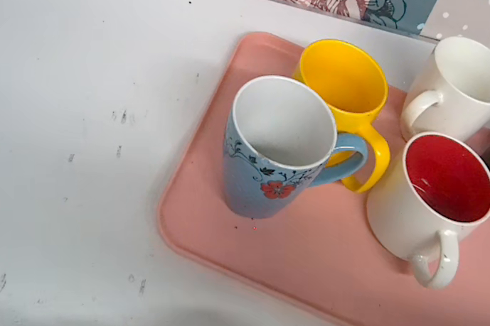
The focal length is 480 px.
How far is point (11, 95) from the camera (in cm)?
43.9
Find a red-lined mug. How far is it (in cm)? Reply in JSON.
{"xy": [444, 180], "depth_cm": 44.4}
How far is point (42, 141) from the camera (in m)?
0.418
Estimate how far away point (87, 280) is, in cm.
36.2
